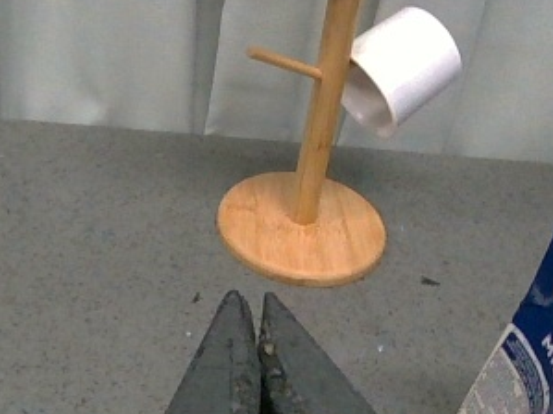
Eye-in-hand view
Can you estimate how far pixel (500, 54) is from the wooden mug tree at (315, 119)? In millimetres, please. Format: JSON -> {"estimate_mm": 240}
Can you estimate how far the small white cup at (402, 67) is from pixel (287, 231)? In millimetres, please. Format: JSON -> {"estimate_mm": 149}
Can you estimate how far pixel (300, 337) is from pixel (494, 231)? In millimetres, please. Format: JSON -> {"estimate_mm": 568}
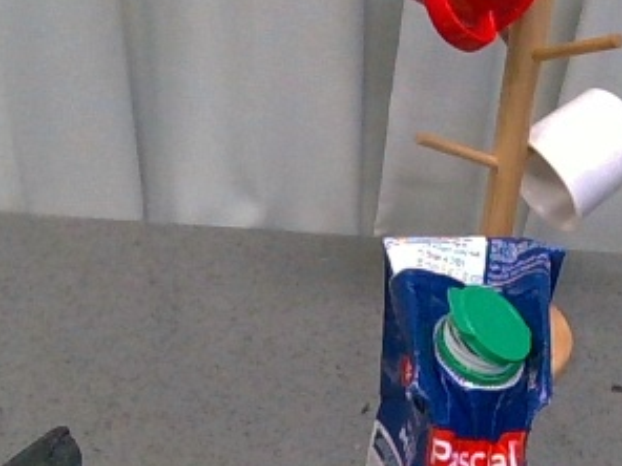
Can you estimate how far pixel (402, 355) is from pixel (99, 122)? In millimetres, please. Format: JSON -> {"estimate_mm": 467}
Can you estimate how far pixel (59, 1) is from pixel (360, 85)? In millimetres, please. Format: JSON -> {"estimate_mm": 232}
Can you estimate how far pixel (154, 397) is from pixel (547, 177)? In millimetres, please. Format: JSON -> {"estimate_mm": 289}
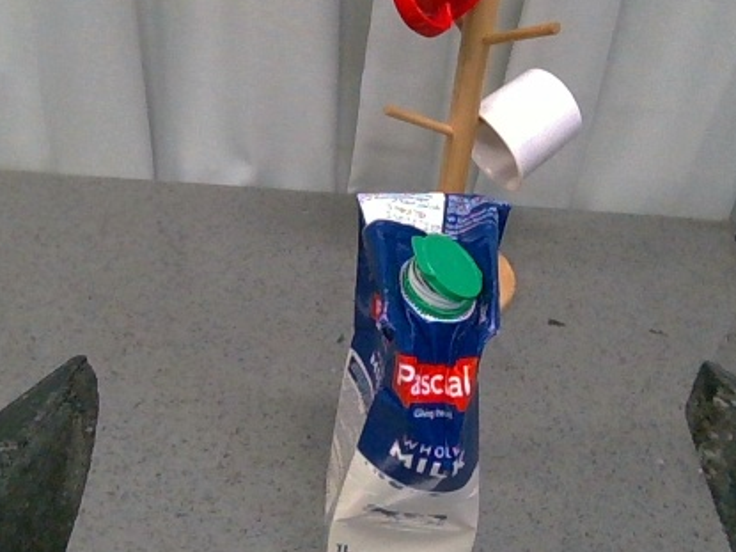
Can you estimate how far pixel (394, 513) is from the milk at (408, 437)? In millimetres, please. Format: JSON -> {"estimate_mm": 62}
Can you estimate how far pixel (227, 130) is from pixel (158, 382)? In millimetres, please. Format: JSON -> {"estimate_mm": 298}
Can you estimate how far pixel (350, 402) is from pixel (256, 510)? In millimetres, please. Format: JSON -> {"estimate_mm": 92}
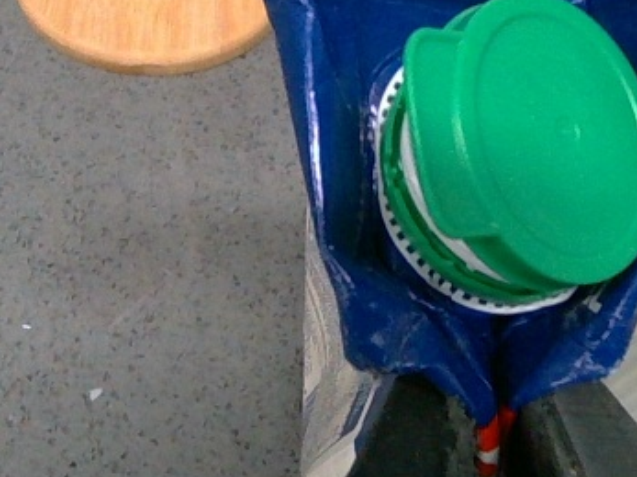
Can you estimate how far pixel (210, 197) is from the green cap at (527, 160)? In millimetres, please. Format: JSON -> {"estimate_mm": 245}
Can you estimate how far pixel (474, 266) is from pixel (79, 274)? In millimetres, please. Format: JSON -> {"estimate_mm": 234}
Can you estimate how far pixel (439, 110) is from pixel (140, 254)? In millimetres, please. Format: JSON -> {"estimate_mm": 236}
